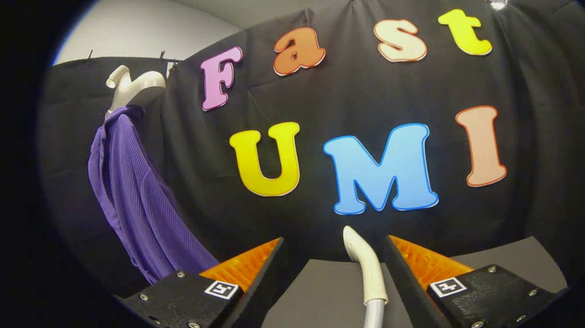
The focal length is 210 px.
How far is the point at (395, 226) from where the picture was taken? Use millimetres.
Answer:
~588 mm
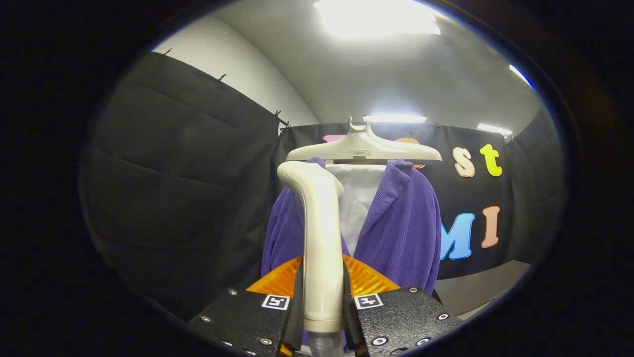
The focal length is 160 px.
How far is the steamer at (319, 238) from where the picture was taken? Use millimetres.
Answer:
~117 mm
